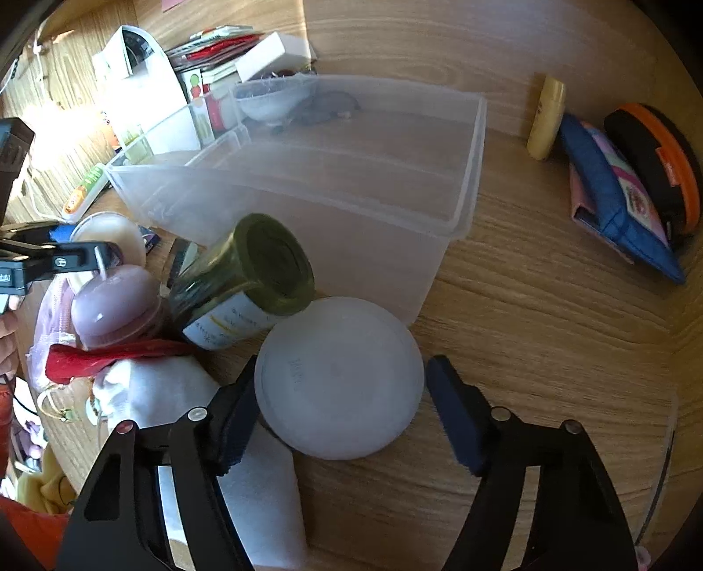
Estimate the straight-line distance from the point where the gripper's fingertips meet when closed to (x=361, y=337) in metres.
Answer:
0.036

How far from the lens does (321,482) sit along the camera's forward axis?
0.098 meters

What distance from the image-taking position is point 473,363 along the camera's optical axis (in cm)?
12.1

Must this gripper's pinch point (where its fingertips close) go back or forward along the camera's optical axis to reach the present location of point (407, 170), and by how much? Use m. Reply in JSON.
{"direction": "forward", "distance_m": 0.072}

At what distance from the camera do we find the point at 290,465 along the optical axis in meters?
0.099

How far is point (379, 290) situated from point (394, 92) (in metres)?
0.162

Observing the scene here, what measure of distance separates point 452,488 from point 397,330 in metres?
0.078

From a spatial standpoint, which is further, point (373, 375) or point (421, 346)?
point (421, 346)

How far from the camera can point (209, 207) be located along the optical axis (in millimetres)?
119

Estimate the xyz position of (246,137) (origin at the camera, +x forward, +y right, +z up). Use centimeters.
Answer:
(26.3, -12.1, 18.5)

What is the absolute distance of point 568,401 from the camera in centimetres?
10.2

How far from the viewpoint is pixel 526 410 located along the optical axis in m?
0.105

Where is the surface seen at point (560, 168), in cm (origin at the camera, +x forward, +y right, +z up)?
(21.1, 23.9, 14.2)

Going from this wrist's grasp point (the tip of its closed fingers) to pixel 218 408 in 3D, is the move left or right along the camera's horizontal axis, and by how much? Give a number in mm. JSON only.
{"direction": "left", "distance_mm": 43}

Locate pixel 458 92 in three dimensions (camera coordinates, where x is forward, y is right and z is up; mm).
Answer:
(142, 79, 145)

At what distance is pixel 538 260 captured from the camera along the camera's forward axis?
0.494 feet

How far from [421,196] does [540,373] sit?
0.141 metres

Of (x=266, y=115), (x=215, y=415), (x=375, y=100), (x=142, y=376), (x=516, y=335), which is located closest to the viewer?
(x=215, y=415)

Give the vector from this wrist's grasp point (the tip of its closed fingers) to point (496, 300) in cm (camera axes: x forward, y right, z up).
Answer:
(0.9, 8.3, 3.3)

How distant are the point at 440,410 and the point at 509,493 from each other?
1.94 inches

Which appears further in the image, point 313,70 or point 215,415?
point 313,70

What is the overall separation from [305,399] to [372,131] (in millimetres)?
214

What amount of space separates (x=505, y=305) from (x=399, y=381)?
0.280 ft

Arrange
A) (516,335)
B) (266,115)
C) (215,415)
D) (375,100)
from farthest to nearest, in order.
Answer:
1. (266,115)
2. (375,100)
3. (516,335)
4. (215,415)

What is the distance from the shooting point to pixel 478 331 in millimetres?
130

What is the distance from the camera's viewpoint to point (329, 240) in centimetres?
9.8
